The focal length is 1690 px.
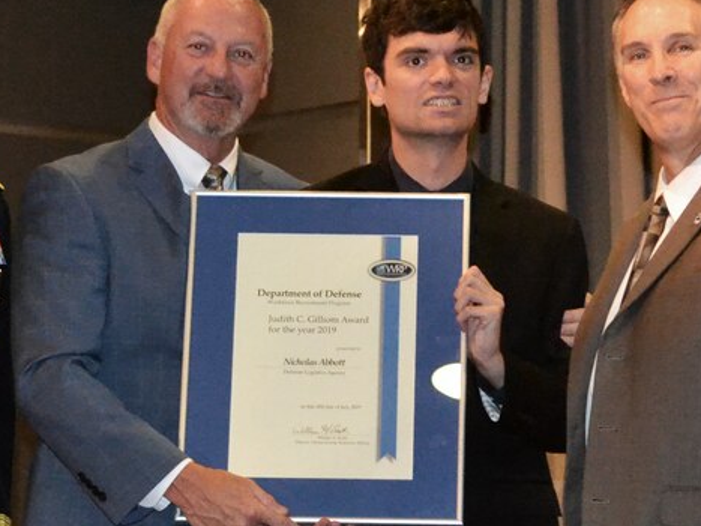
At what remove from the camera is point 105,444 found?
2.72m

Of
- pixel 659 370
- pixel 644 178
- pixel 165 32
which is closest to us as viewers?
pixel 659 370

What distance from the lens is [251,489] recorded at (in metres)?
2.73

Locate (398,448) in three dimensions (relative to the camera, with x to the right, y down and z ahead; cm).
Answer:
(8, 31, 280)

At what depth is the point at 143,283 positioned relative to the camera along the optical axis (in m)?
2.89

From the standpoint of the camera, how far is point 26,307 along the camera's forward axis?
288cm

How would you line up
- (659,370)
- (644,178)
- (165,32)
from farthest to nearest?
(644,178) → (165,32) → (659,370)

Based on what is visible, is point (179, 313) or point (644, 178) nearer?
point (179, 313)

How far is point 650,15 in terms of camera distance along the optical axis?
2853 millimetres

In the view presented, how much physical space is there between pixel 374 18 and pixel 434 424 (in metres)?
0.80

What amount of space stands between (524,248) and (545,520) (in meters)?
0.49

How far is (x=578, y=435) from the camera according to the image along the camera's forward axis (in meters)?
2.78

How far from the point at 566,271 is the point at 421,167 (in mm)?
324

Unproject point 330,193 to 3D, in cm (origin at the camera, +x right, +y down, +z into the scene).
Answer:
(-3, -12, 294)

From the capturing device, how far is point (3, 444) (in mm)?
3068

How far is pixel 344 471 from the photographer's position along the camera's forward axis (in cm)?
279

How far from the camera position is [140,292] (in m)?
2.88

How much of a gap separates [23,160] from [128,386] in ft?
8.62

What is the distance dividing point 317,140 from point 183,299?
2.47 meters

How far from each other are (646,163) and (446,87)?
7.12ft

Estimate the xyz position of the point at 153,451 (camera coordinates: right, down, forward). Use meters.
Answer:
(-0.31, 0.30, 2.72)

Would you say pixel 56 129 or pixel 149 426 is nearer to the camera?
pixel 149 426
